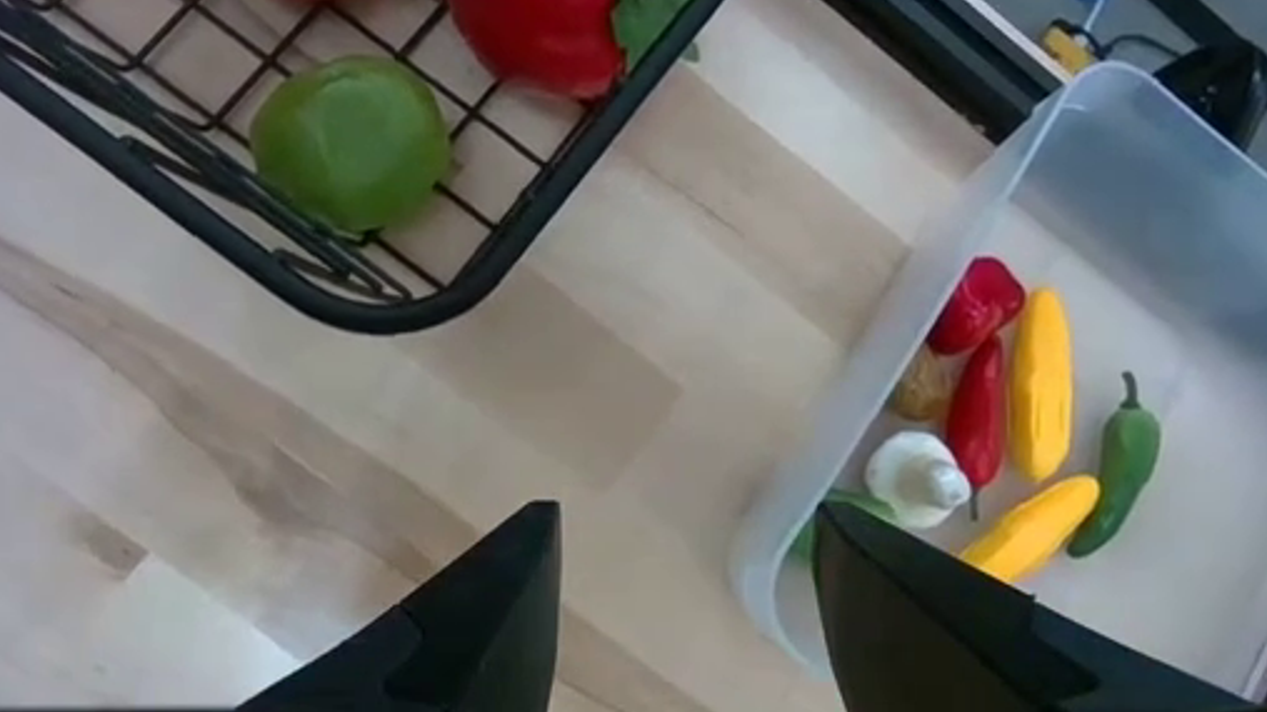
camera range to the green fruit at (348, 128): 20.7 centimetres
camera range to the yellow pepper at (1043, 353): 26.4 centimetres
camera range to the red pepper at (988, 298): 25.4 centimetres
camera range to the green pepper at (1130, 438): 26.8 centimetres
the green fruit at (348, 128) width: 5.0 centimetres
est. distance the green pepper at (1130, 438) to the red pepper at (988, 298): 7.1 centimetres
